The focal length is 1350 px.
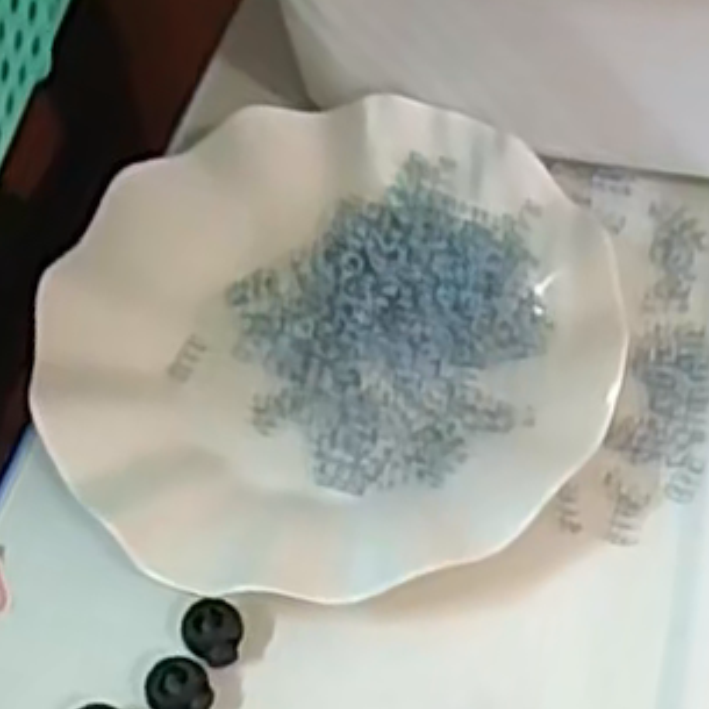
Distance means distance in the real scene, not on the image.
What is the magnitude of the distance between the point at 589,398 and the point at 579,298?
0.036 meters

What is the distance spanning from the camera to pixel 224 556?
397 mm

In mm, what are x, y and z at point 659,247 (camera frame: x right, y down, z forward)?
(108, -38, 477)

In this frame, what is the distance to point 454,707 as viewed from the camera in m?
0.388

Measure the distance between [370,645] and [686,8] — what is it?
0.705ft

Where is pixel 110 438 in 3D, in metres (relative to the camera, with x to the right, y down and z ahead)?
(-0.077, 0.027, 0.432)

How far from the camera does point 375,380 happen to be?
440 millimetres

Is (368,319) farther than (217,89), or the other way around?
(217,89)

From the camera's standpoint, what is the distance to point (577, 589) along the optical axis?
40.4cm

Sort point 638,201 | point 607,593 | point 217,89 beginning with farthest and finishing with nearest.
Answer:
point 217,89 > point 638,201 > point 607,593

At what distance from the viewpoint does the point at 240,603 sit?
15.85 inches

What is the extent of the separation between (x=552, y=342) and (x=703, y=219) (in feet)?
0.300

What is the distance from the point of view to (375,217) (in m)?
0.469

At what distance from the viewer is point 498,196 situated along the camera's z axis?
0.465 metres

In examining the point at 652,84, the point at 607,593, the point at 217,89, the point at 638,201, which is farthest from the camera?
the point at 217,89

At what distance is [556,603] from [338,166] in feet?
0.578

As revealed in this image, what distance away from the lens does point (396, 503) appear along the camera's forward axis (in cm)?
41.4

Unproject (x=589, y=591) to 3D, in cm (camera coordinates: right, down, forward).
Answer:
(7.2, 7.2, 40.4)

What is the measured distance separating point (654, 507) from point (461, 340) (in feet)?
0.273

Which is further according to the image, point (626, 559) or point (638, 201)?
point (638, 201)

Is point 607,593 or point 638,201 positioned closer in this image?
point 607,593

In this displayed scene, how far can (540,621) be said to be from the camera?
15.77 inches
